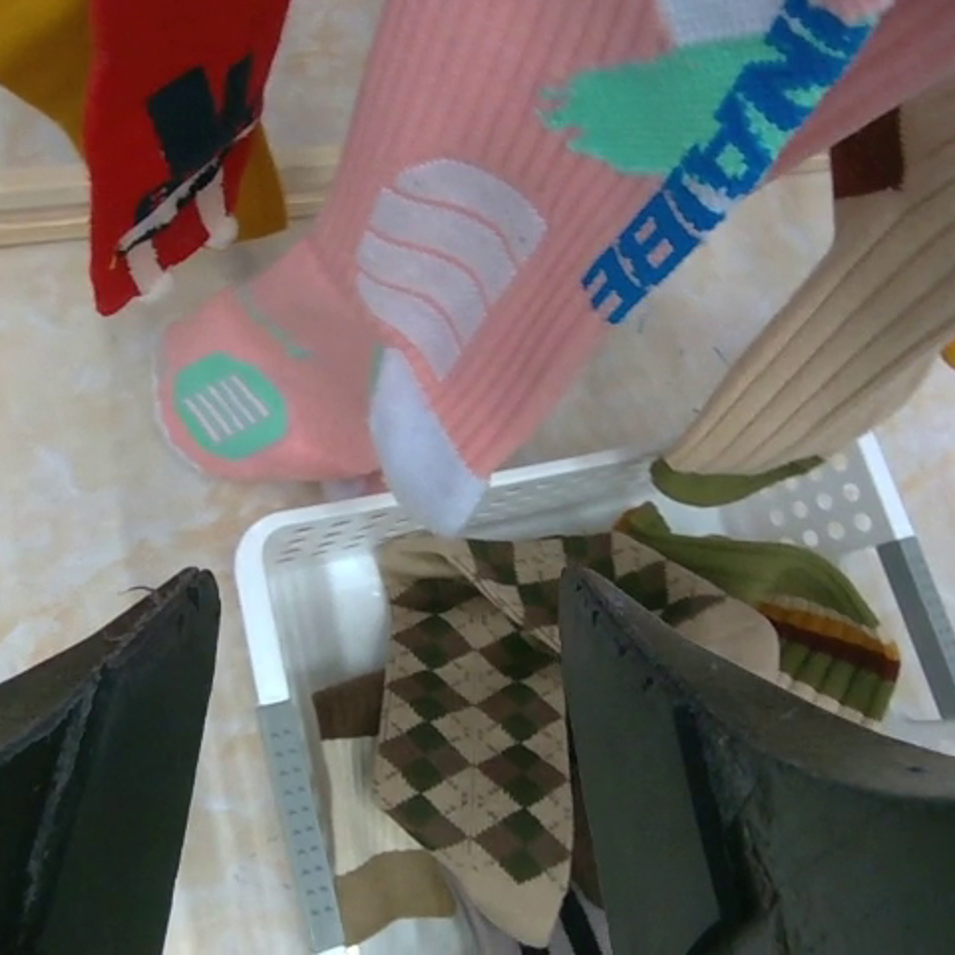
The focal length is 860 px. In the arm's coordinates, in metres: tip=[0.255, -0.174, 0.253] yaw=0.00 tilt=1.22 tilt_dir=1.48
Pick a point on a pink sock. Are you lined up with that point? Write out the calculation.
Pink sock: pixel (526, 221)
Where the gripper would land, going straight down: (272, 684)
Gap right in the picture ≈ 0.025 m
Gap up in the picture ≈ 0.072 m
Picture right, in the arm's axes = (cos(yaw), sin(yaw)) = (cos(0.00), sin(0.00)) = (1.000, 0.000)
Picture up, in the arm's axes = (-sin(yaw), cos(yaw)) = (0.000, 1.000)
Move = gap right · picture right + gap up · picture up = 0.025 · (1.000, 0.000) + 0.072 · (0.000, 1.000) = (0.025, 0.072) m
Target = tip + move = (0.255, -0.174) + (0.025, 0.072) = (0.280, -0.102) m
Length of the move = √(0.025² + 0.072²) = 0.076 m
Lined up (within 0.02 m)? 0.076 ≥ 0.02, so no
